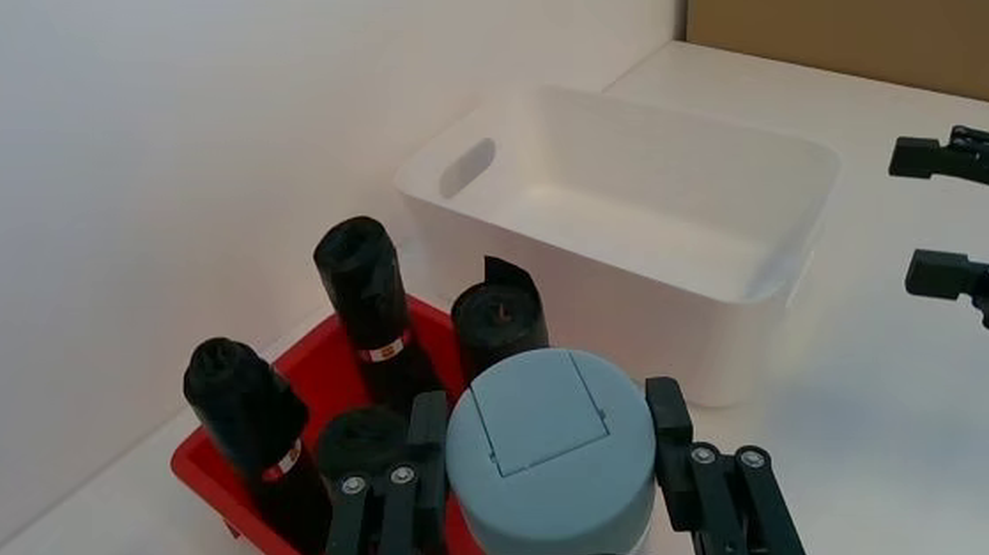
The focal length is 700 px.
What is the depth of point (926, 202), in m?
0.64
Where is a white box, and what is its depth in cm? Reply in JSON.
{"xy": [660, 225], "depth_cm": 63.4}
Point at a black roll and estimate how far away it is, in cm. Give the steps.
Position in the image: (499, 313)
Edge pixels: (455, 327), (540, 298)
Span in pixels = sqrt((540 - 455)^2 + (327 - 298)^2) = 90 px
Physical span ≈ 4.4 cm
Distance = focal length * physical span / span in pixels = 700 * 4.4 / 90 = 34.2 cm
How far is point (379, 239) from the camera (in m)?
0.40
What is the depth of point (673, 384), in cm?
17.7
